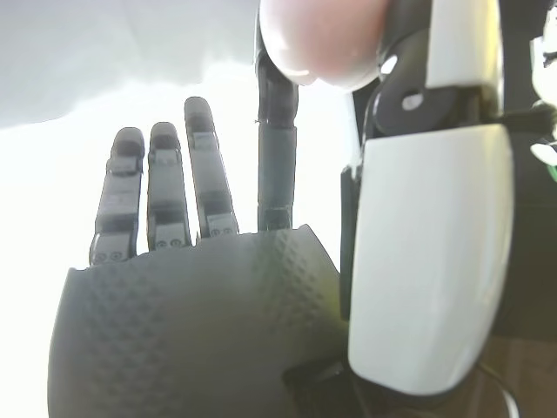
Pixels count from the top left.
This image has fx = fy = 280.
<question>What depth would a depth sensor at the camera report for the spot at <135, 83>?</question>
<answer>Roughly 11.0 in</answer>
<question>What depth would a depth sensor at the camera report for the spot at <227, 50>?</question>
<answer>Roughly 13.2 in</answer>
<question>What depth would a depth sensor at the camera report for the spot at <25, 184>?</question>
<answer>Roughly 9.3 in</answer>
<question>What depth would a depth sensor at the camera report for the spot at <150, 64>?</question>
<answer>Roughly 11.2 in</answer>
<question>What depth would a depth sensor at the camera report for the spot at <95, 117>?</question>
<answer>Roughly 10.4 in</answer>
